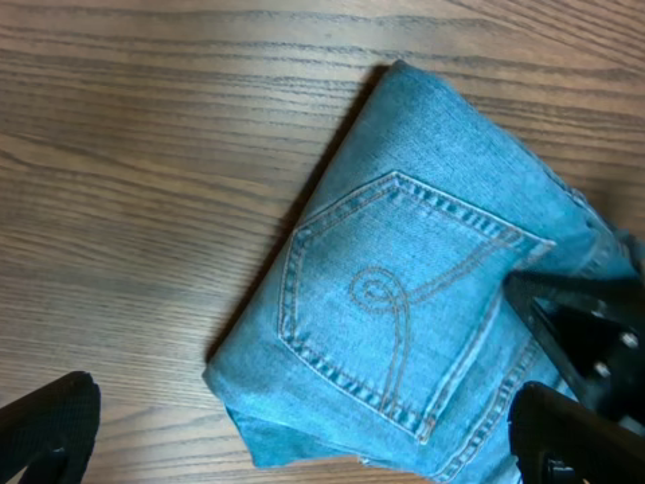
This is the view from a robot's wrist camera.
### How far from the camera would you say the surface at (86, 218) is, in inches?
Maybe 9.4 in.

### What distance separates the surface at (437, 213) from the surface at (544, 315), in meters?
Roughly 0.088 m in a straight line.

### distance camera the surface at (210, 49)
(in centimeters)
About 22.3 cm.

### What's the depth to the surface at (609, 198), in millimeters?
Around 304 mm.

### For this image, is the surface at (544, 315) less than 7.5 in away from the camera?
no

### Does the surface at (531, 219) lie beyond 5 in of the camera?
yes

